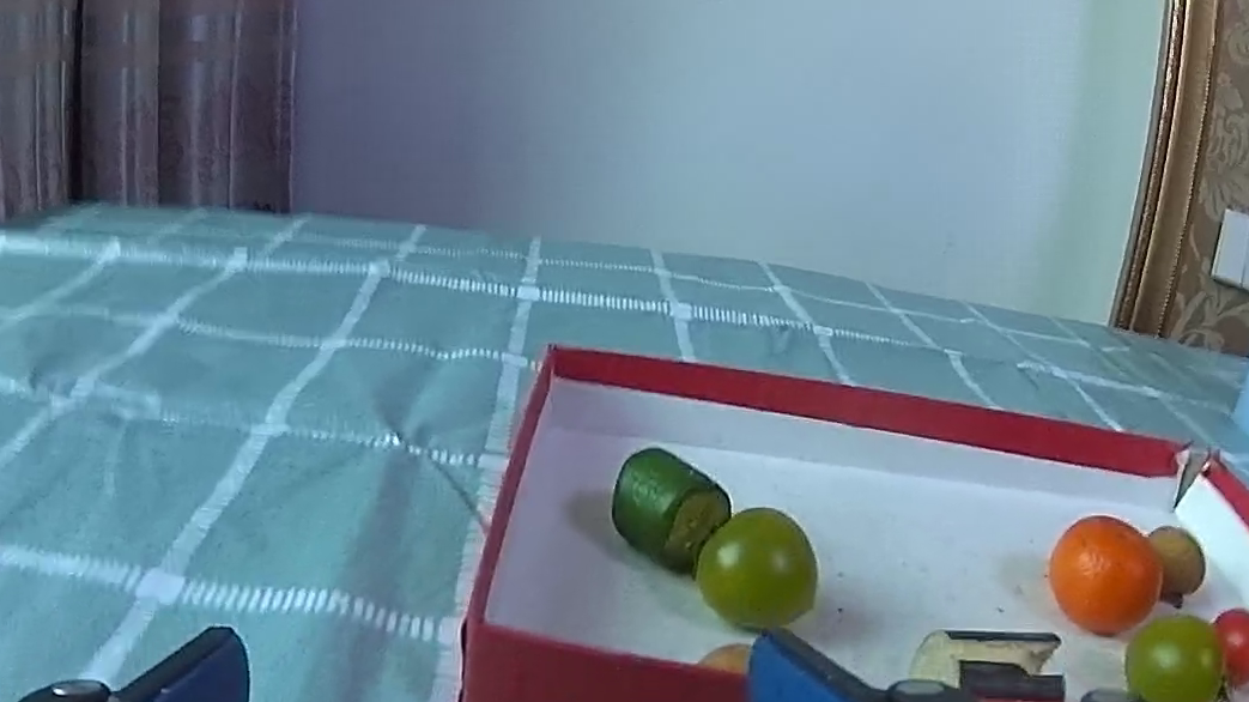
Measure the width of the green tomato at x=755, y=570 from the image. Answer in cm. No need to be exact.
about 3 cm

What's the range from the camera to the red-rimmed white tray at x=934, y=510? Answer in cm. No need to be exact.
about 33 cm

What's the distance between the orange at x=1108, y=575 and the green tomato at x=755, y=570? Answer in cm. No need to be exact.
about 14 cm

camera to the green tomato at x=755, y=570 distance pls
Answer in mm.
about 240 mm

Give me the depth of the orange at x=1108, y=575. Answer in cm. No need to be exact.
about 25 cm

